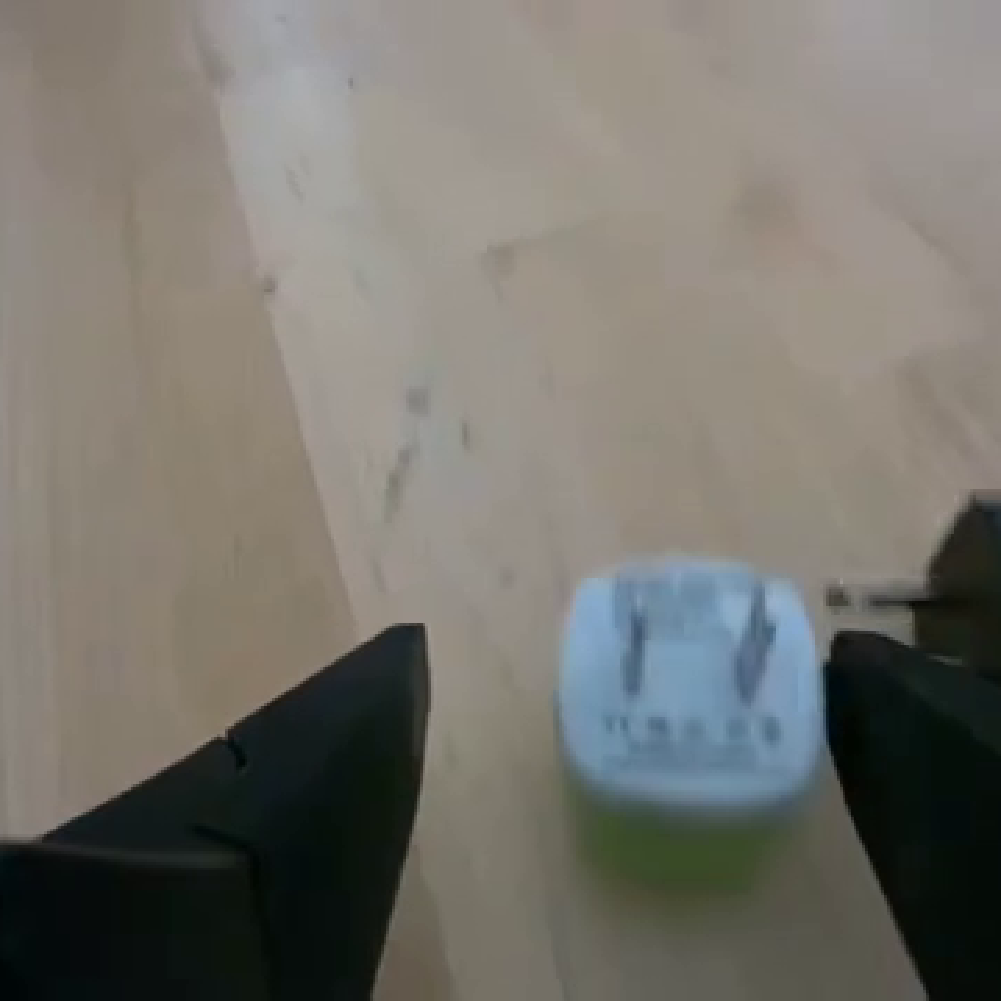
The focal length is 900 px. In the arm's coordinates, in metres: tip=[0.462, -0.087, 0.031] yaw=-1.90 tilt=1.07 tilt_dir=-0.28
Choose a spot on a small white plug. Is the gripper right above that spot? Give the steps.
Small white plug: pixel (679, 715)
Where the gripper would land: (622, 658)
Gap right in the picture ≈ 0.005 m
Gap up in the picture ≈ -0.014 m
Picture right, in the arm's axes = (cos(yaw), sin(yaw)) = (cos(-1.90), sin(-1.90)) = (-0.323, -0.946)
Picture up, in the arm's axes = (-sin(yaw), cos(yaw)) = (0.946, -0.323)
Move = gap right · picture right + gap up · picture up = 0.005 · (-0.323, -0.946) + (-0.014) · (0.946, -0.323) = (-0.015, 0.000) m
Target = tip + move = (0.462, -0.087) + (-0.015, 0.000) = (0.447, -0.087) m
Length of the move = √((-0.015)² + 0.000²) = 0.015 m
Lined up (within 0.02 m)? 0.015 < 0.02, so yes
